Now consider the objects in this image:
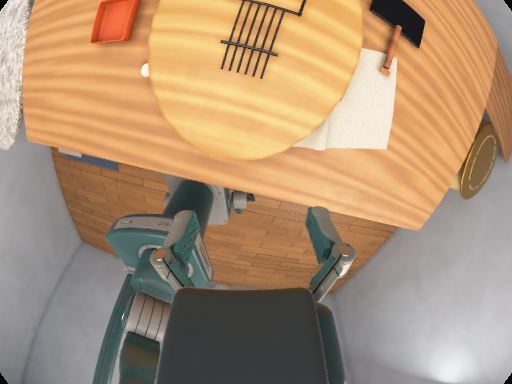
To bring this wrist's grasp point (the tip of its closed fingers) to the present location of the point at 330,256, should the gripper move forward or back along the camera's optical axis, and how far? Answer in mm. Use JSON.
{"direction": "back", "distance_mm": 34}

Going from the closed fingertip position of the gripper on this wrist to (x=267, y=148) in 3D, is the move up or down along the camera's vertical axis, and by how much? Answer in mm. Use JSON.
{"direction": "up", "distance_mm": 101}

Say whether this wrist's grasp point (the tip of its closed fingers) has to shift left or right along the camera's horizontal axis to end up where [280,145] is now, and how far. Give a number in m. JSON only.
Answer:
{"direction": "right", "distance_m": 0.050}

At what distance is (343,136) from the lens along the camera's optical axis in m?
0.388

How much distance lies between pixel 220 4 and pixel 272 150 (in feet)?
0.982

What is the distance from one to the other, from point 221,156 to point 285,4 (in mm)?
319

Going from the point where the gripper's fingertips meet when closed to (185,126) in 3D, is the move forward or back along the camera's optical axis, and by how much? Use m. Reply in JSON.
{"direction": "forward", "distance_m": 0.211}

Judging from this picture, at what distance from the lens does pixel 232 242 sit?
1641mm

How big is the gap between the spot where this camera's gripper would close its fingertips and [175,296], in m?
0.086

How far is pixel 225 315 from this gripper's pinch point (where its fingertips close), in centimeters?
8.8

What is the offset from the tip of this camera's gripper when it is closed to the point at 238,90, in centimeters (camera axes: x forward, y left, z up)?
(17.8, 2.8, 19.4)

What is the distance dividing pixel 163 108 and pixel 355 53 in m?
0.377

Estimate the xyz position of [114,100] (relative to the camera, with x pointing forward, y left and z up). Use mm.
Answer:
(321, 334, 216)

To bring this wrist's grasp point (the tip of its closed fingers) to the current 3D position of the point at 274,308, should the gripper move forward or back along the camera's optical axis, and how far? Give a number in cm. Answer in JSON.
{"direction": "back", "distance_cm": 8.7}

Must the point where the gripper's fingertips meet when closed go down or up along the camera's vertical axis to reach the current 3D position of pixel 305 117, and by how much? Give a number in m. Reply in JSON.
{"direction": "up", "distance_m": 0.155}

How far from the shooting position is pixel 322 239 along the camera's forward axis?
3.58 inches

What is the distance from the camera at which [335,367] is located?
33 mm

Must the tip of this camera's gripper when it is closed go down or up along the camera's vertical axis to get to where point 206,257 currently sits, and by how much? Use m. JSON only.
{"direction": "down", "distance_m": 0.177}

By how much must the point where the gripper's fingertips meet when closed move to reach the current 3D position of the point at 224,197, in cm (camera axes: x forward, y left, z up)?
(68.4, 13.3, -0.7)

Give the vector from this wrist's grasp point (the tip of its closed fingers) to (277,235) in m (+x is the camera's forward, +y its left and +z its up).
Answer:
(1.477, -0.188, -0.360)
